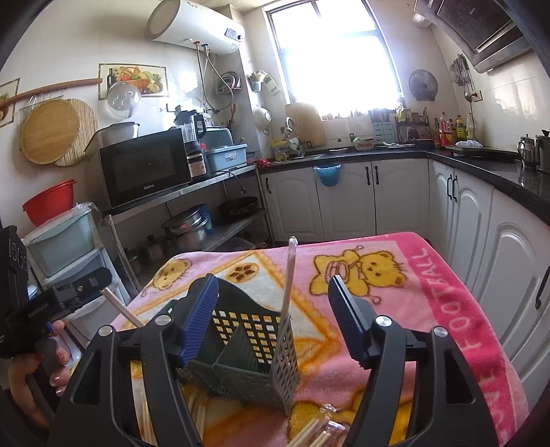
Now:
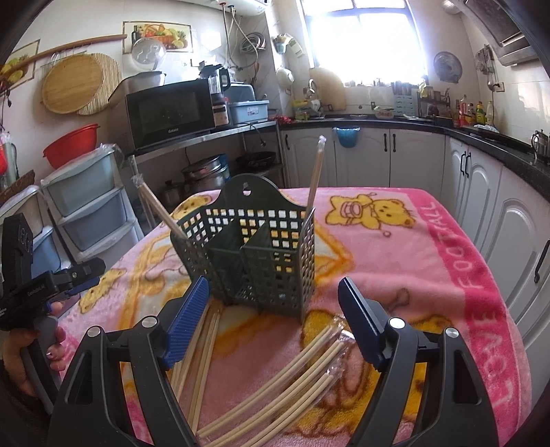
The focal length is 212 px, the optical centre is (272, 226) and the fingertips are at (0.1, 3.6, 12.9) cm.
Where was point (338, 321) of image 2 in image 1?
[325, 412]
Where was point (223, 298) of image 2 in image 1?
[207, 390]
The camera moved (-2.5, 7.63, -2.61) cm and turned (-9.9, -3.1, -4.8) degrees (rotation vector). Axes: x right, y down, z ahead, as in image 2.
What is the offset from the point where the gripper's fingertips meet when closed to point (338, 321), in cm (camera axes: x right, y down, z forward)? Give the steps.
Same point in image 1: (325, 412)
Lens distortion: too large to triangulate
Estimated depth: about 22.9 cm
Right of the camera: about 8.0 cm
Down from the camera: about 11.6 cm
From the fingertips = (right, down, depth) - fingertips = (8.0, 11.6, 22.9) - (0.1, 3.6, 12.9) = (7.9, 8.0, 10.0) cm
If I closed now, would that point be between the fingertips? no
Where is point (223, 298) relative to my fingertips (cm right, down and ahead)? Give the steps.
Same point in image 1: (207, 390)
Lens distortion: too large to triangulate
Estimated depth: about 27.9 cm
Right of the camera: about -6.9 cm
Down from the camera: about 10.1 cm
From the fingertips = (right, down, depth) - fingertips = (-6.9, 10.1, 27.9) - (0.1, 3.6, 12.9) = (-7.0, 6.5, 15.0) cm
If I closed now, would that point be between the fingertips? no
